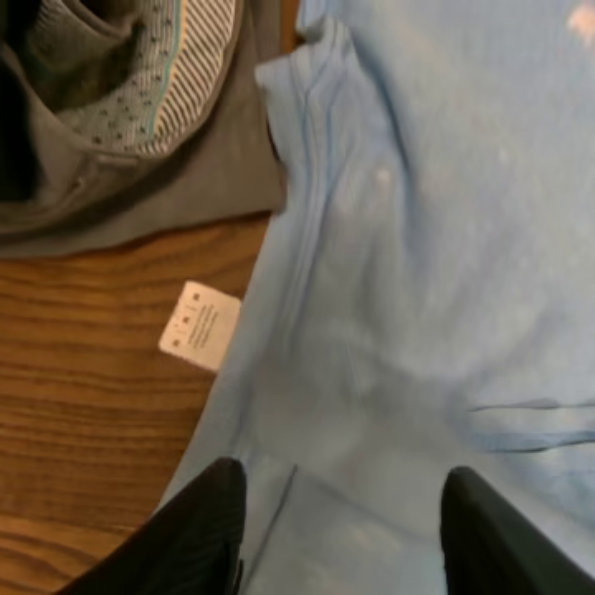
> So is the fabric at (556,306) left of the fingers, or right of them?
Right.
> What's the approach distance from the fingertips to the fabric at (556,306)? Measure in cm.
9.9 cm.
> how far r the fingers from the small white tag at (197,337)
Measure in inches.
4.4 in.
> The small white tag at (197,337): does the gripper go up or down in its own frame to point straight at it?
Down.
